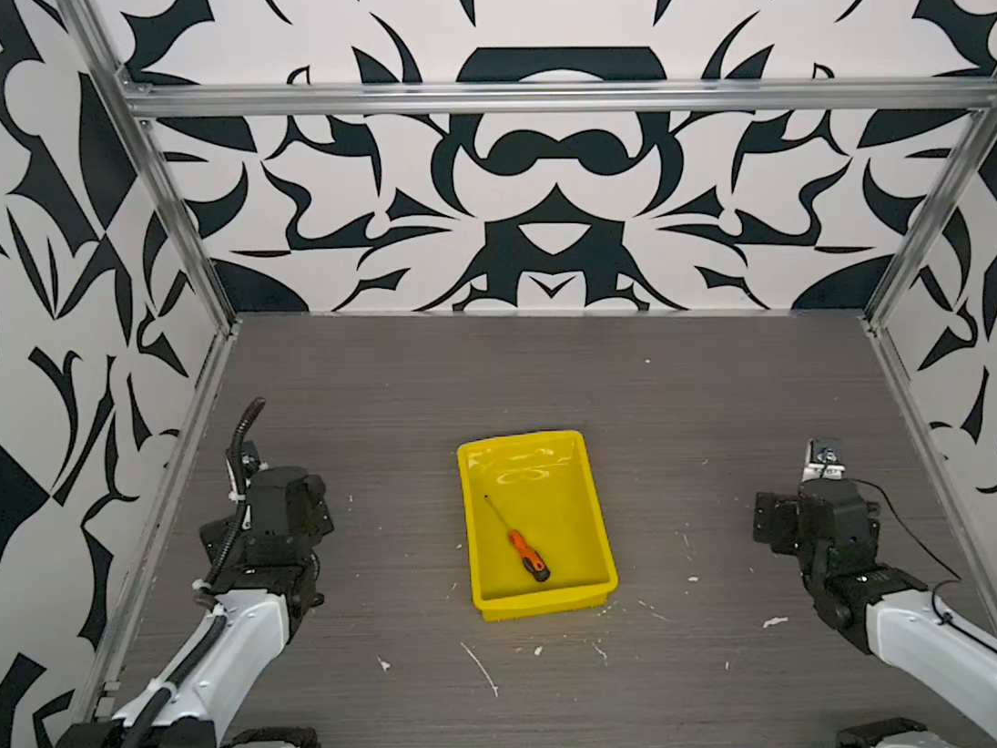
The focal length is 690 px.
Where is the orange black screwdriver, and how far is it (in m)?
(531, 564), 0.913 m
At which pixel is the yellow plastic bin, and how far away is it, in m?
(540, 541), 0.946 m
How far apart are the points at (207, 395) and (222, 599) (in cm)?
68.7
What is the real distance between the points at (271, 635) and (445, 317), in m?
0.749
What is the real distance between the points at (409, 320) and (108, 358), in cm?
48.5
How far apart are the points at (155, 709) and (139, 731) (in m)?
0.028
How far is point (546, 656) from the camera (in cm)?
86.4
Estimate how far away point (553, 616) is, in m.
0.891
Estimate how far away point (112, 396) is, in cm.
96.0
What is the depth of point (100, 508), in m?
0.935
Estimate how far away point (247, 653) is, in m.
0.553
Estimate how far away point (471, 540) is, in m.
0.880
